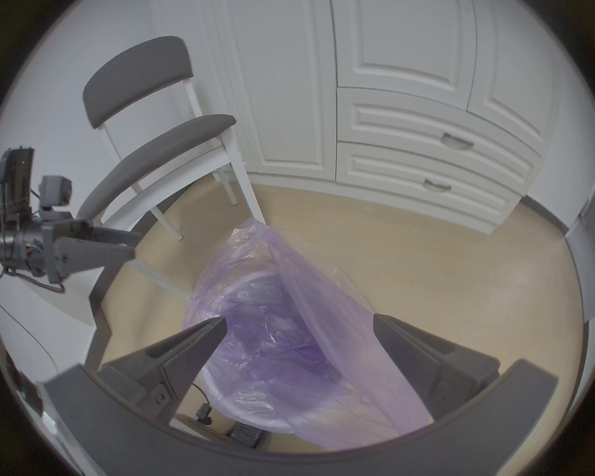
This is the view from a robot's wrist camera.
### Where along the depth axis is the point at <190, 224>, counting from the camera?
0.745 m.

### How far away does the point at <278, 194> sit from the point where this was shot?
0.785 m.

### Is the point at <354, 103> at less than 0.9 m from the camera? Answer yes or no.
Yes.

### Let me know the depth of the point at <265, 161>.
0.711 m.

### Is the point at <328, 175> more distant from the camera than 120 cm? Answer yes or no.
No.

